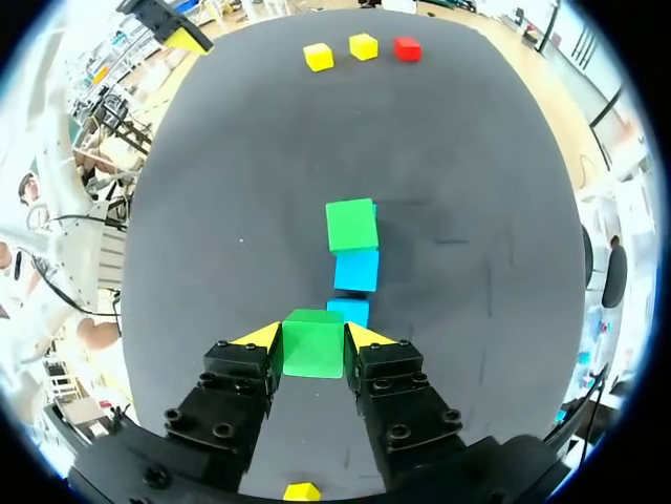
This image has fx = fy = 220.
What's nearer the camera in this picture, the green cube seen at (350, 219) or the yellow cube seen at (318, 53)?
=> green cube
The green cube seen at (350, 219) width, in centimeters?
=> 3.0
